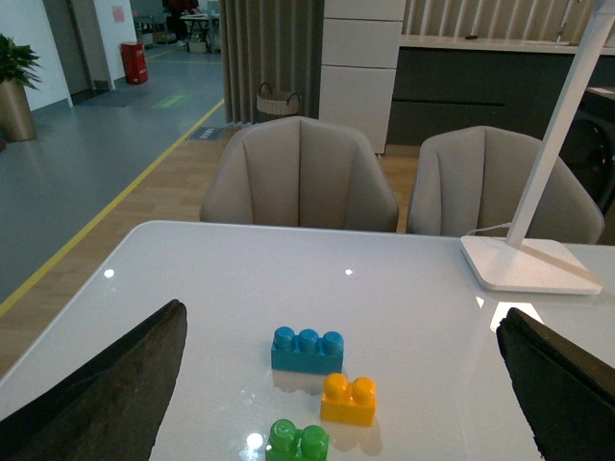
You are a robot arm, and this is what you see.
[request] Does the end effector need a leftward or rightward shift to align with the blue plastic brick at [304, 352]?
[reply] left
[request] fingertips to the blue plastic brick at [304, 352], forward component along the gripper's axis only? [metres]
[reply] 0.276 m
[request] you need to point at the blue plastic brick at [304, 352] - up or down in your camera picture?
[reply] down
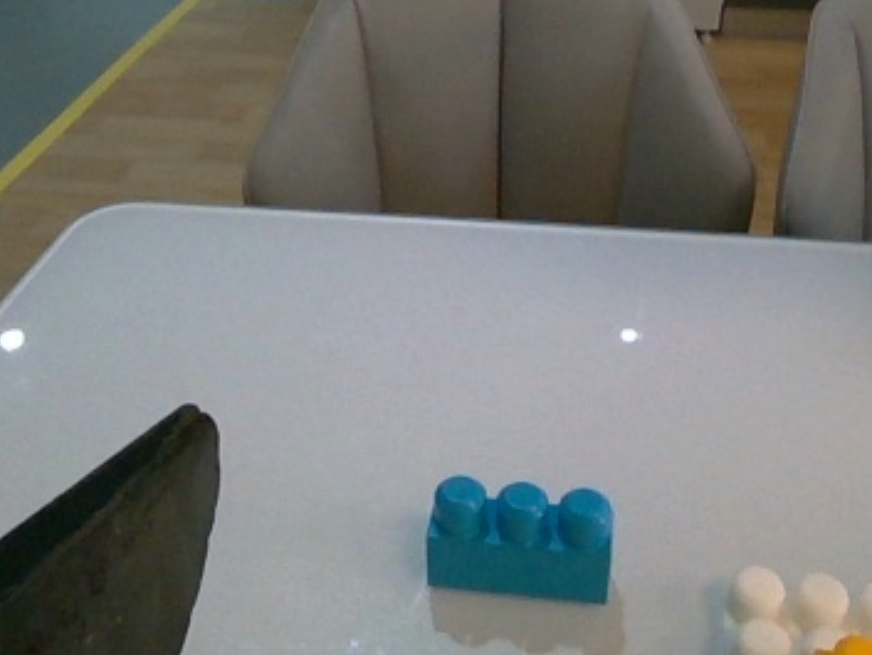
[request] Does the end effector need a leftward or rightward shift to align with the blue plastic brick at [515, 542]?
[reply] left
[request] fingertips to the blue plastic brick at [515, 542], forward component along the gripper's axis only? [metres]
[reply] 0.274 m
[request] you need to point at the blue plastic brick at [515, 542] - up or down in your camera picture?
[reply] down
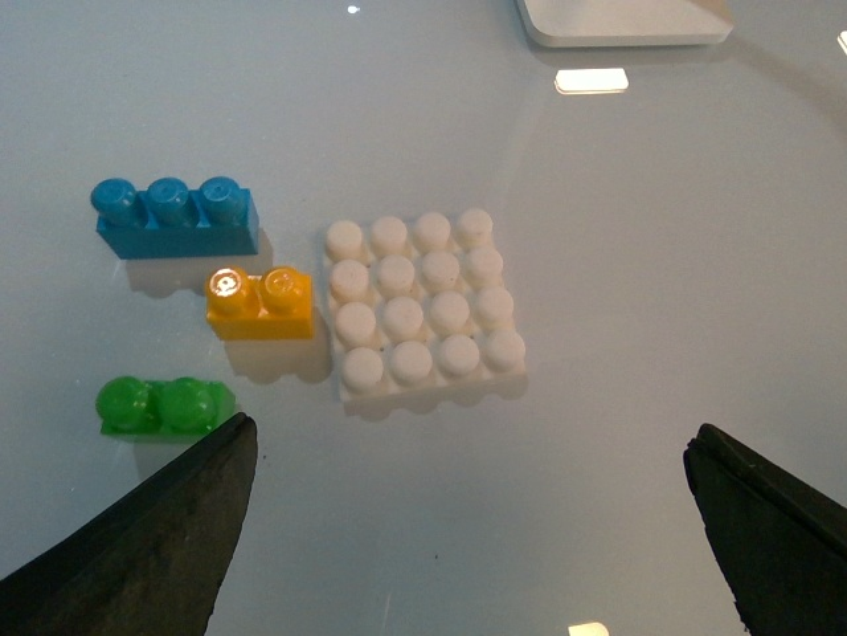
[request] Does the end effector need a leftward or rightward shift to align with the blue plastic brick?
[reply] left
[request] fingertips to the blue plastic brick, forward component along the gripper's axis only? [metres]
[reply] 0.243 m
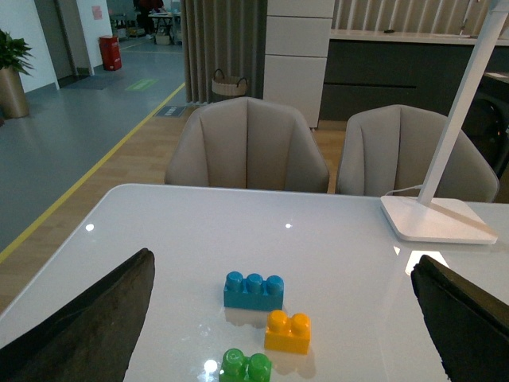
[request] fingertips to the blue plastic brick at [255, 294], forward component along the gripper's axis only? [metres]
[reply] 0.273 m
